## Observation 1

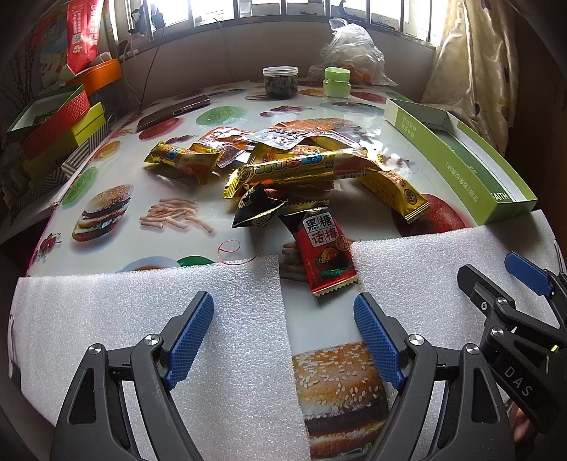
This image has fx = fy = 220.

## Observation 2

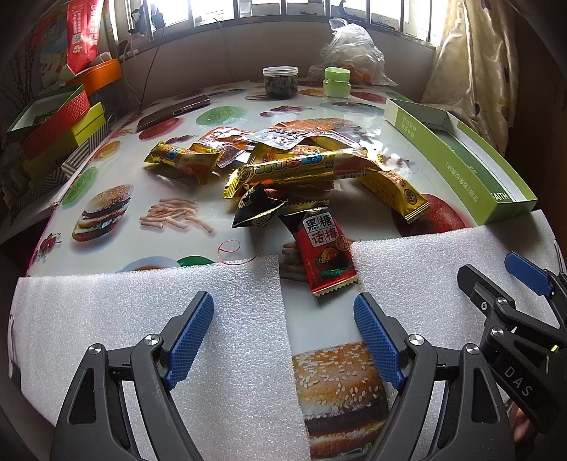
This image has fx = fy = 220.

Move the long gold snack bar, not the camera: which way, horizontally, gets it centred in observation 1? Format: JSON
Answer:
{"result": "left"}
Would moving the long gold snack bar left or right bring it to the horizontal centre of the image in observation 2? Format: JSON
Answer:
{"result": "left"}
